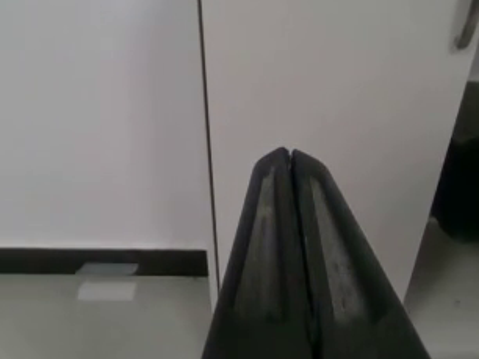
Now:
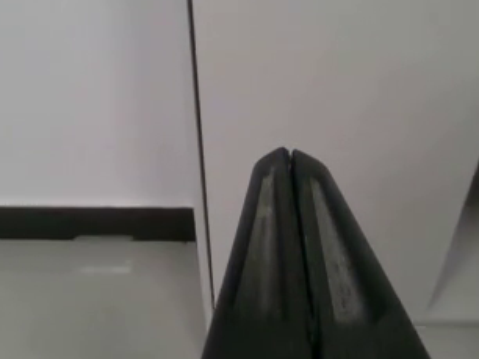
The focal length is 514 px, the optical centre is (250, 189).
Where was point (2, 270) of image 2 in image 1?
[41, 302]
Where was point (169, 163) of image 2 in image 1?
[183, 215]
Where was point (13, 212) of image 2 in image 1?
[50, 252]
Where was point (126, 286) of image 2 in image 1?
[146, 316]
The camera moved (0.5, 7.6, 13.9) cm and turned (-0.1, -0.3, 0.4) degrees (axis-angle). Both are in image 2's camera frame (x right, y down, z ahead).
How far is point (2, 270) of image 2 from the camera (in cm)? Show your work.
In image 1: (41, 302)
Lens distortion: small
Corrected for the turn = (41, 302) rotated by (0.1, 0.3, -0.4) degrees = (45, 302)
Shift in x = 45 - 2 = 43 px
Pixels from centre = 45 - 250 = -205 px
Depth = (focal length * move right - pixels from centre * move ahead) / shift = (514 * 0.5 - (-205) * 13.9) / 43 = (257 - (-2849.5)) / 43 = 3106.5 / 43 = 72.2 cm
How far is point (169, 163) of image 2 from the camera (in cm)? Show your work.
In image 1: (183, 215)
Lens distortion: small
Corrected for the turn = (183, 215) rotated by (0.1, 0.3, -0.4) degrees = (186, 215)
Shift in y = 215 - 163 = 52 px
Pixels from centre = 215 - 189 = 26 px
Depth = (focal length * move down - pixels from centre * move ahead) / shift = (514 * 7.6 - 26 * 13.9) / 52 = (3906.4 - 361.4) / 52 = 3545 / 52 = 68.2 cm
